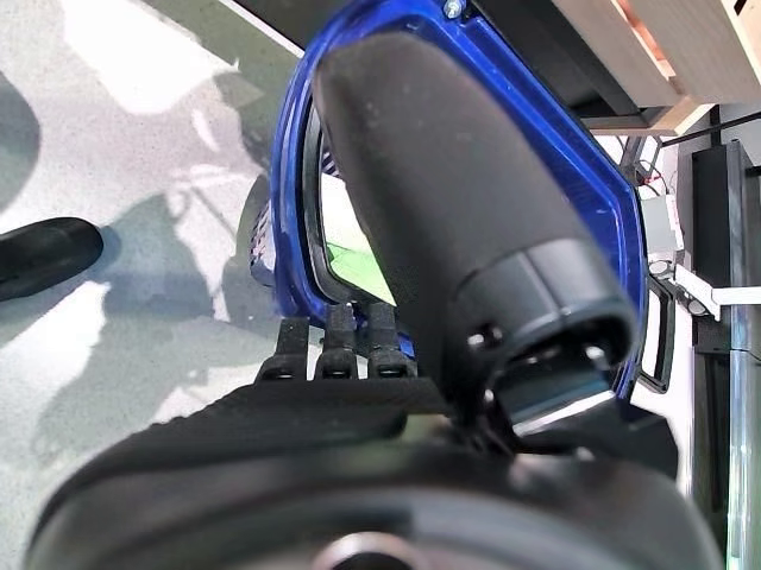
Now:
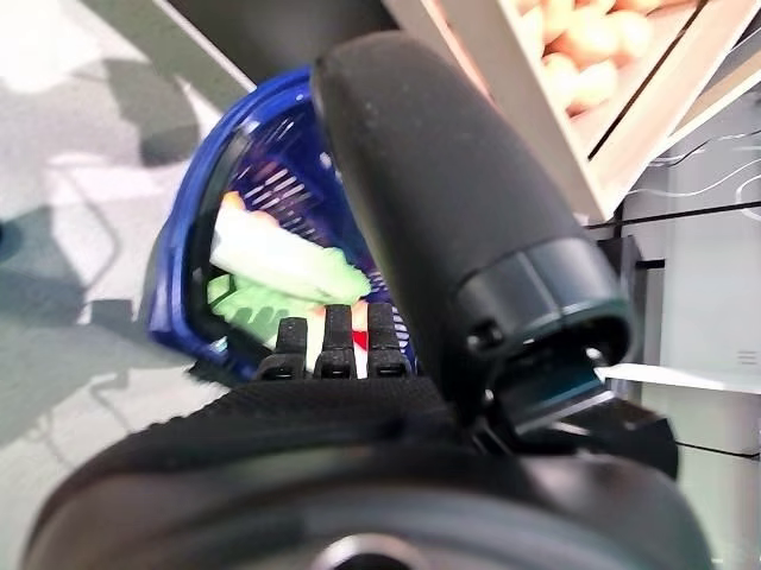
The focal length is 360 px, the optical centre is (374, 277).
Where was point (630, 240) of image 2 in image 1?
[736, 145]
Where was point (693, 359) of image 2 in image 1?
out of view
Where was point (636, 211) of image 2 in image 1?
[735, 111]
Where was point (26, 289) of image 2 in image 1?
[137, 289]
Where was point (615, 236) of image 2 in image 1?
[713, 145]
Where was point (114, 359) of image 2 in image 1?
[225, 345]
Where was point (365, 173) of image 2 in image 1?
on the gripper
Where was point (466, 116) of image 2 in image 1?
on the gripper
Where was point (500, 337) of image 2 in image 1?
on the gripper
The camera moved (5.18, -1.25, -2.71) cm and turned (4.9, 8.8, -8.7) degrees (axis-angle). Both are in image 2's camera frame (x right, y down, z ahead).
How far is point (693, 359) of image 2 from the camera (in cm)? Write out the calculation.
In image 1: out of view, so can't triangulate
Depth by eye ≈ 122.4 cm
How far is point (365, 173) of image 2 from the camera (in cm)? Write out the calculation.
In image 1: it moves with the camera, so can't triangulate
Depth by eye ≈ 7.3 cm
